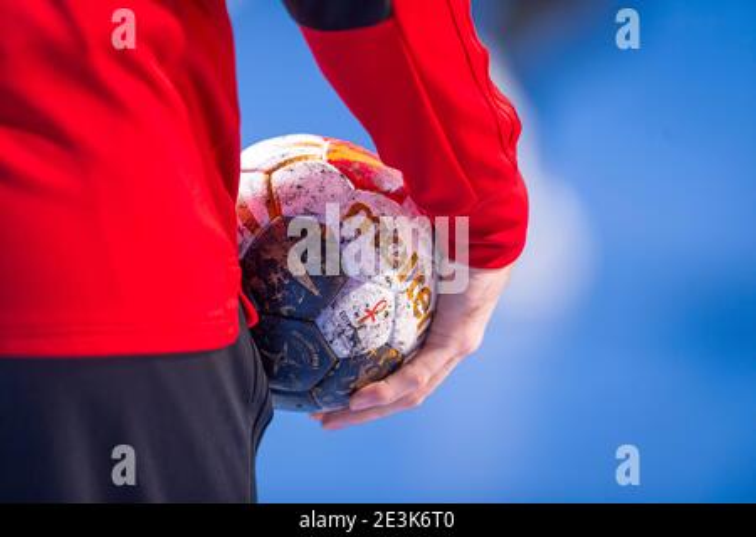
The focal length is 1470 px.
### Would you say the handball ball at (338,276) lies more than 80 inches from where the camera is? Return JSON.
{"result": false}

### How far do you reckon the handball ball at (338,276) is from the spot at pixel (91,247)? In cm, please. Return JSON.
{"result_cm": 28.9}

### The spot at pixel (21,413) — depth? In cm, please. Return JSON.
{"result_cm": 71.1}

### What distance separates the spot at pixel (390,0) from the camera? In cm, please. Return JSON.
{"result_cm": 78.3}

